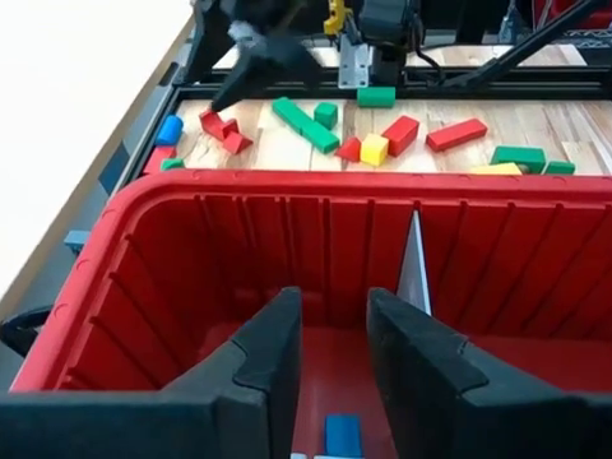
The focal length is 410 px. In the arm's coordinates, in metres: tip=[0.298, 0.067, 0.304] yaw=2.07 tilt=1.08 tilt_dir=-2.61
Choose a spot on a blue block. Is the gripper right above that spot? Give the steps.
Blue block: at (342, 425)
Going straight down, the gripper lands: below the picture
Error right in the picture ≈ 0.009 m
Error up in the picture ≈ 0.050 m
Picture right, in the arm's axes = (cos(yaw), sin(yaw)) = (cos(2.07), sin(2.07)) = (-0.479, 0.878)
Picture up, in the arm's axes = (-sin(yaw), cos(yaw)) = (-0.878, -0.479)
Move = error right × picture right + error up × picture up = 0.009 × (-0.479, 0.878) + 0.050 × (-0.878, -0.479) = (-0.048, -0.016) m
New position = tip + move = (0.298, 0.067) + (-0.048, -0.016) = (0.250, 0.051) m
Length of the move = √((-0.048)² + (-0.016)²) = 0.051 m
Lined up (within 0.02 m)? 0.051 ≥ 0.02, so no
